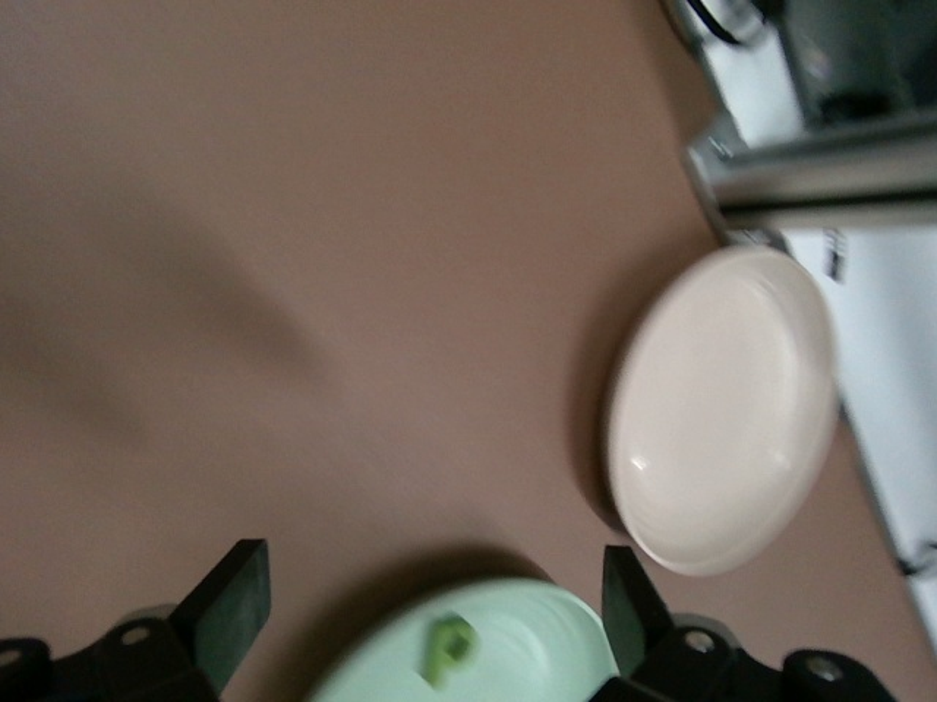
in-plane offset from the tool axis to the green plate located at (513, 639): right: 1 inch / down: 5 inches
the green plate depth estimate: 13 inches
